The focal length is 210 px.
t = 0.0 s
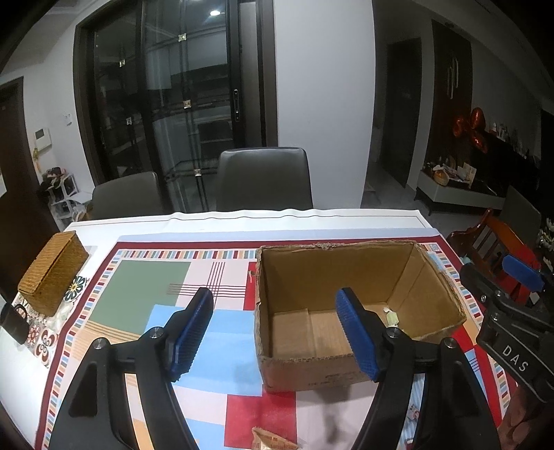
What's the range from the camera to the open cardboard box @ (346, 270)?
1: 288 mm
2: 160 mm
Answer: 1: 288 mm
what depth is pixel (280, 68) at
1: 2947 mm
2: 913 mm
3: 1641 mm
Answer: 2: 913 mm
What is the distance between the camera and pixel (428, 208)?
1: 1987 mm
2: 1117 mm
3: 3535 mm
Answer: 1: 1987 mm
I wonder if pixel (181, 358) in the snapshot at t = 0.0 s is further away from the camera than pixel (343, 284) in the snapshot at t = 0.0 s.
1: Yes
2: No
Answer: 2: No
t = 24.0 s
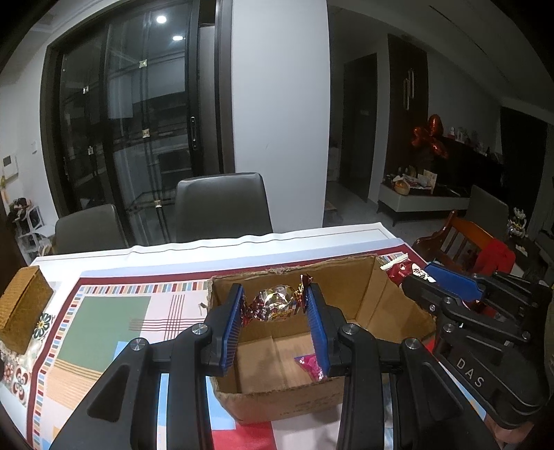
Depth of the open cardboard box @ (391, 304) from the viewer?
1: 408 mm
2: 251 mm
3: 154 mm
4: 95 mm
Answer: 2: 251 mm
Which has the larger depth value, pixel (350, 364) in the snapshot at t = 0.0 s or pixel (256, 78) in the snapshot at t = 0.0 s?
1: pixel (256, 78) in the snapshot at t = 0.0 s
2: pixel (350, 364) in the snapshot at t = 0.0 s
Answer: 1: pixel (256, 78) in the snapshot at t = 0.0 s
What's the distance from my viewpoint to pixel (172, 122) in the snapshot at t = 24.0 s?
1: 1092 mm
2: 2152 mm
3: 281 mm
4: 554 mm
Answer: 1: 1092 mm
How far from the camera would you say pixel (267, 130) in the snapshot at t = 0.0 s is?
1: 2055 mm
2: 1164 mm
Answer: 2: 1164 mm
